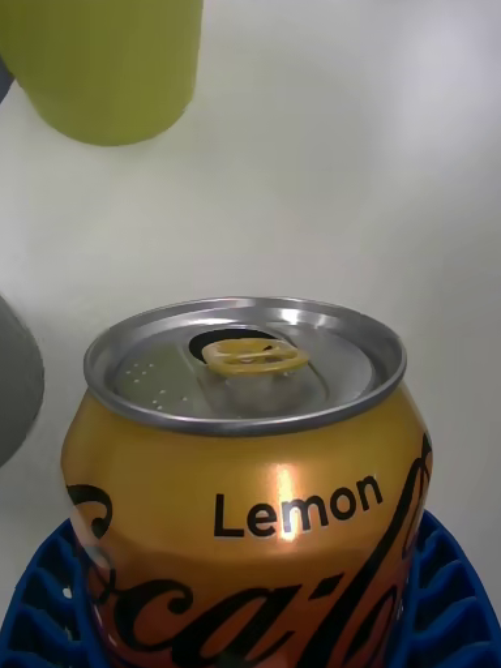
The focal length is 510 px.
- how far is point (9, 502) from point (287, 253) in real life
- 0.298 meters
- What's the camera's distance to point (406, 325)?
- 0.442 meters
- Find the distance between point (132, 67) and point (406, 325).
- 0.301 meters
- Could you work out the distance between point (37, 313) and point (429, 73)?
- 0.449 meters
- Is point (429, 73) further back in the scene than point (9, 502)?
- yes
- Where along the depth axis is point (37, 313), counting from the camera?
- 0.420 meters
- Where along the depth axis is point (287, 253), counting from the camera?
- 0.453 meters
